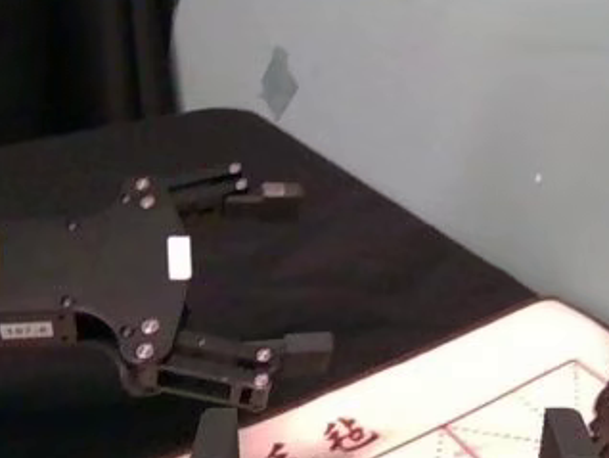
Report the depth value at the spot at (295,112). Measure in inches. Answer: approx. 28.7 inches
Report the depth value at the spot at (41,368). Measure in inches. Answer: approx. 16.4 inches
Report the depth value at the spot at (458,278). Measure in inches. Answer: approx. 19.7 inches
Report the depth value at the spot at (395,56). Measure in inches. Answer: approx. 22.9 inches
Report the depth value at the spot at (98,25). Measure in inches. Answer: approx. 35.0 inches
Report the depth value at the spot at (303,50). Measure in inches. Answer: approx. 27.2 inches
